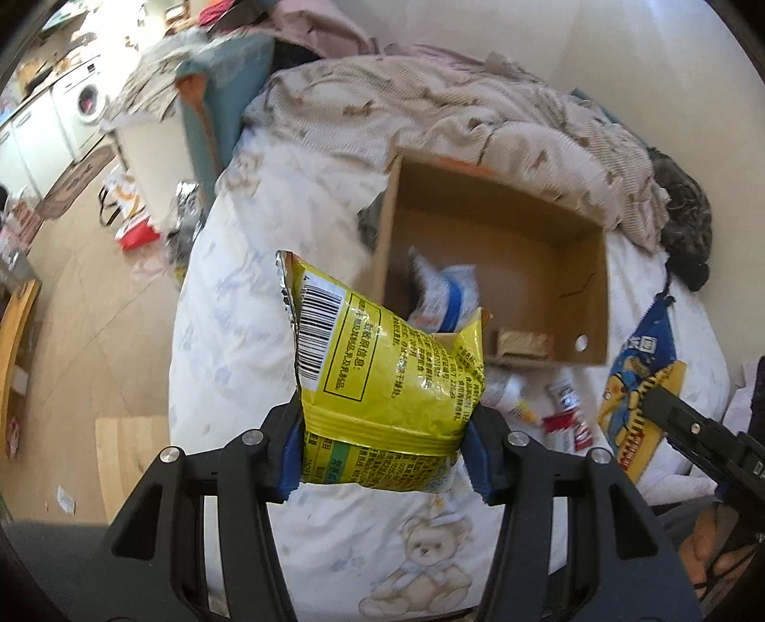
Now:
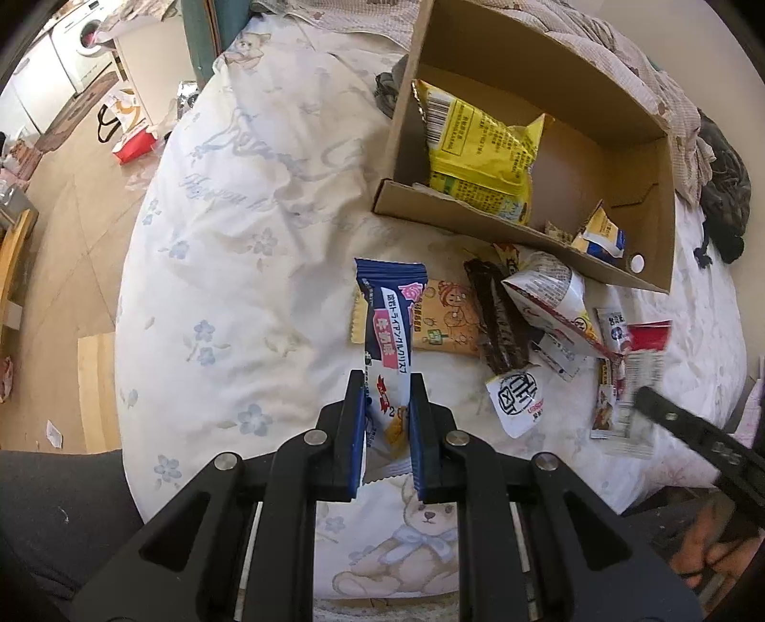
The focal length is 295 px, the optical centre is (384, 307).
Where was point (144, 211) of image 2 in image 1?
[180, 335]
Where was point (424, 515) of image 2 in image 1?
[420, 551]
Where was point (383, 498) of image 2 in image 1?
[391, 542]
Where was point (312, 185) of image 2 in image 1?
hidden
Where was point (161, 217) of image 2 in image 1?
[199, 344]
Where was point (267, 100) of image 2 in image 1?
[271, 237]
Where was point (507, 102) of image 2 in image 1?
[464, 229]
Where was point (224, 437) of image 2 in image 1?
[274, 508]
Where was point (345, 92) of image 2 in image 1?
[334, 226]
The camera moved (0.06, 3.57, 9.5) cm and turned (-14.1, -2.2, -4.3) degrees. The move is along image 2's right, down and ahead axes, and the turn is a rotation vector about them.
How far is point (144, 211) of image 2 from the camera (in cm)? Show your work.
In image 1: (180, 335)
Lens distortion: too large to triangulate
Depth ≈ 20.2 cm
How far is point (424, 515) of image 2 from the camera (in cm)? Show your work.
In image 1: (420, 551)
Lens distortion: too large to triangulate
Depth ≈ 16.7 cm
